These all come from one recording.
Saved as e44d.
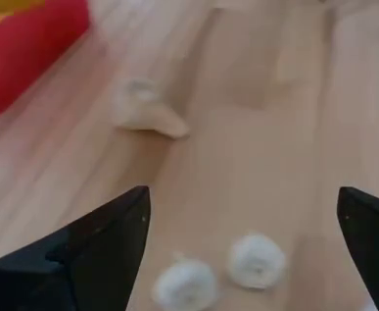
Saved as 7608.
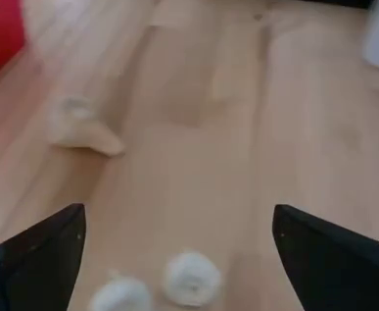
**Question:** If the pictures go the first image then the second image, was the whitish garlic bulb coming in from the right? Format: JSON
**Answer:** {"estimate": "yes"}

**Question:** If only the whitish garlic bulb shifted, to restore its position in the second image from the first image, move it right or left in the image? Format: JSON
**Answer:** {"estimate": "left"}

